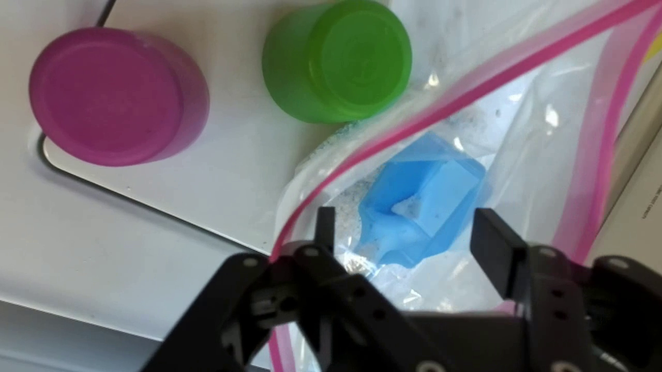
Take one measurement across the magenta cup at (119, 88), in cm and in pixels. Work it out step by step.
Real size ≈ 5.7 cm
Edge pixels: (108, 166), (128, 31)
Size in the image = √((128 - 108)² + (166 - 31)²) = 136 px
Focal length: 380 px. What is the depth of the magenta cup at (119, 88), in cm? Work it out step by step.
Distance from the camera = focal length · real size / size in the image = 380 · 5.7 / 136 = 15.9 cm
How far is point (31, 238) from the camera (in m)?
0.231
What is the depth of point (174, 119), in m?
0.166
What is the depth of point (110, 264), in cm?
25.0
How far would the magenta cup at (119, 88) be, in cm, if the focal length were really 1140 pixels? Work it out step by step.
Distance from the camera = focal length · real size / size in the image = 1140 · 5.7 / 136 = 47.8 cm
